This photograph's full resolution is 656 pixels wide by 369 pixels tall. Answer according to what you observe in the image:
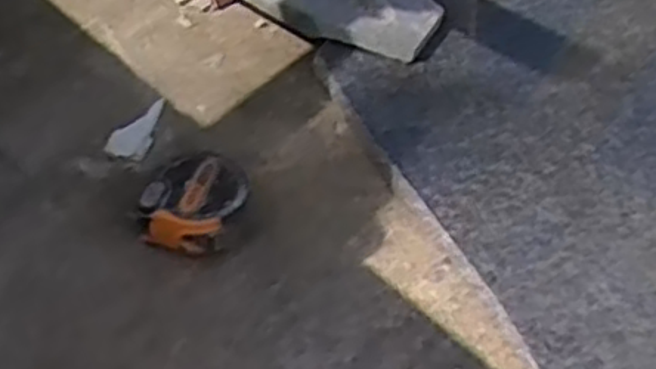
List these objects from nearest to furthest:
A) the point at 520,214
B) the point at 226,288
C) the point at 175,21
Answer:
the point at 226,288 → the point at 520,214 → the point at 175,21

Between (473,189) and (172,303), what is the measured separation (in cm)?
24.1

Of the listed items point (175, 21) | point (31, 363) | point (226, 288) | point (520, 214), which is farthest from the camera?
point (175, 21)

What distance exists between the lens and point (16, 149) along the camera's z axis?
0.643 metres

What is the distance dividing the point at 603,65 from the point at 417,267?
0.925 feet

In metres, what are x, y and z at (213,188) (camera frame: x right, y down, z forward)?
(-0.079, 0.003, 0.600)

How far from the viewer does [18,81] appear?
26.80 inches

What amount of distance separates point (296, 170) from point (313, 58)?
12.3cm

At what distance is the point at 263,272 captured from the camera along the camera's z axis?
2.011 ft

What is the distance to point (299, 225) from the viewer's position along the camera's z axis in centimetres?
64.2

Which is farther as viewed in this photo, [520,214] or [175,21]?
[175,21]

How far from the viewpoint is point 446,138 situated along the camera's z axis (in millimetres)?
693

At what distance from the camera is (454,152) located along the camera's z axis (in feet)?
2.253

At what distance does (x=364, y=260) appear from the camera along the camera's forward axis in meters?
0.642

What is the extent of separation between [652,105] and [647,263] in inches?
6.61

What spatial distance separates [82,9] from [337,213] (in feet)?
0.966

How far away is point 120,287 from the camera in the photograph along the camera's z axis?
594 mm

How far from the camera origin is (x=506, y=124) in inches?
28.31

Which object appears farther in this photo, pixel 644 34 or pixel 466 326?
pixel 644 34

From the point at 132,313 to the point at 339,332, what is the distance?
140 millimetres

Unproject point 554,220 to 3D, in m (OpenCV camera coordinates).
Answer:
(0.167, 0.027, 0.661)

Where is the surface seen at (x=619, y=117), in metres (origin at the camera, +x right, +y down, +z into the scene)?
(0.243, -0.056, 0.749)

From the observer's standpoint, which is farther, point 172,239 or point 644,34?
point 644,34
